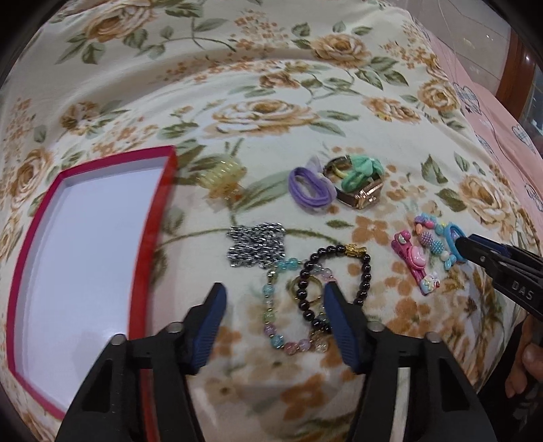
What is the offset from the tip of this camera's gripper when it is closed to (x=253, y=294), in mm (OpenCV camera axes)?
(-15, 8, 11)

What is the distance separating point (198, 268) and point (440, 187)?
11.48 inches

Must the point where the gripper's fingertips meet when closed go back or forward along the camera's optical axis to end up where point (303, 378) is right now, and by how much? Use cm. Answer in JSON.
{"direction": "back", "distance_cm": 2.4}

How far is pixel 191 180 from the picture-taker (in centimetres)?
20.7

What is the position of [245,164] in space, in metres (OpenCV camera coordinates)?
(-0.032, -0.074, 0.217)

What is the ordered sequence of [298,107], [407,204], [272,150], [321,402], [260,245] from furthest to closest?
1. [298,107]
2. [272,150]
3. [407,204]
4. [260,245]
5. [321,402]

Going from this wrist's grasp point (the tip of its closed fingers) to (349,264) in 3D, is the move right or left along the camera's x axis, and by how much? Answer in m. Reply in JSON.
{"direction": "right", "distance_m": 0.057}

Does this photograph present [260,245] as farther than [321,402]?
Yes

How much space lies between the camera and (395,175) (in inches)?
8.37

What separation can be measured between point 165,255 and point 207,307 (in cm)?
9.2

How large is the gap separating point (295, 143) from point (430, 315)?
0.224m

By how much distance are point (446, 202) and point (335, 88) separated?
0.321 m

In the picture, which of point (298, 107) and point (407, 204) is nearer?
point (407, 204)

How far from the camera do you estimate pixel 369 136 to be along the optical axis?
253 millimetres

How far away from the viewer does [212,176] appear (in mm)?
175

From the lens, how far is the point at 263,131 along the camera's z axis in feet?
0.807

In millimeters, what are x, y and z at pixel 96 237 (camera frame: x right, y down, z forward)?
(-185, 4, 159)

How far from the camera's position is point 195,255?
6.28 inches

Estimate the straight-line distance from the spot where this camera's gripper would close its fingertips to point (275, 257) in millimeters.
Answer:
33

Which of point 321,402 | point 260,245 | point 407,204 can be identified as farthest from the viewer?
point 407,204

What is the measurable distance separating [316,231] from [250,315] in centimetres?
8.5

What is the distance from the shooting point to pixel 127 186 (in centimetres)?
19.6

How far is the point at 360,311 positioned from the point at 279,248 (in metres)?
0.088

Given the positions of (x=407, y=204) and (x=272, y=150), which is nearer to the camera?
(x=407, y=204)

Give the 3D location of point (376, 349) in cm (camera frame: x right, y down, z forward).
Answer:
(3.8, 4.3, 6.4)

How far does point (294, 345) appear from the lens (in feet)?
0.393

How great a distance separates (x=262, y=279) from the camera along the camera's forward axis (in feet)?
0.488
